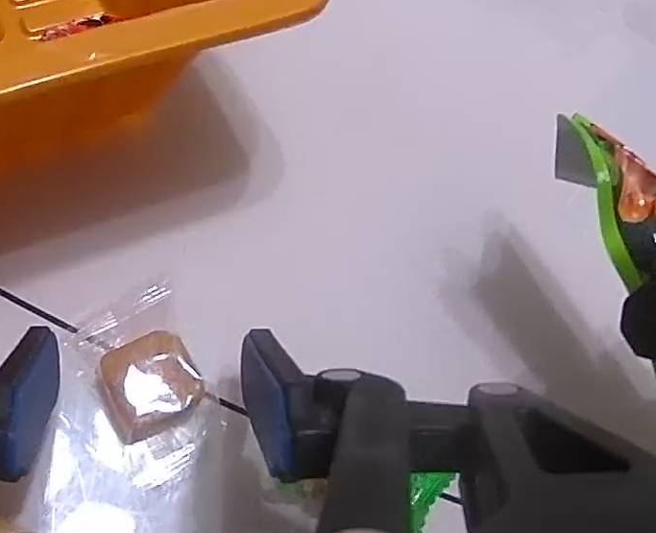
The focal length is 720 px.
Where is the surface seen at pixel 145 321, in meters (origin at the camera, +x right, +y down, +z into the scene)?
(-0.048, 0.015, 0.185)

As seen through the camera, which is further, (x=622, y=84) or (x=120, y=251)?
(x=622, y=84)

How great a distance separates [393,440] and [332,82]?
0.18m

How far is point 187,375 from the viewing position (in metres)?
0.17

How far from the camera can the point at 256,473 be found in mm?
178

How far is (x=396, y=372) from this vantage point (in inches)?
8.02

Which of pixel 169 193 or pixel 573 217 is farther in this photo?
pixel 573 217

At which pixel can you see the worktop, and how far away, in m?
(365, 61), 0.254 m

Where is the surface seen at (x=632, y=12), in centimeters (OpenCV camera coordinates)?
(16.7, -12.4, 33.8)

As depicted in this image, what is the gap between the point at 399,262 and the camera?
22.0 centimetres

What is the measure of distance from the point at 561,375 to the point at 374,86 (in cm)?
11.8

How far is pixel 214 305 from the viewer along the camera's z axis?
19.4cm

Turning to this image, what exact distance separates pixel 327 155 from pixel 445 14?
0.10 m

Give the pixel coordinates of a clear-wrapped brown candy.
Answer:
[151, 383]

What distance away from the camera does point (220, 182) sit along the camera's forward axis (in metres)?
0.21

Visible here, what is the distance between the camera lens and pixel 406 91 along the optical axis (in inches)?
10.00

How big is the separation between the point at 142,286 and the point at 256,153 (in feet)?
0.19

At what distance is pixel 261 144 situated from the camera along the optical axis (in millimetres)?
222
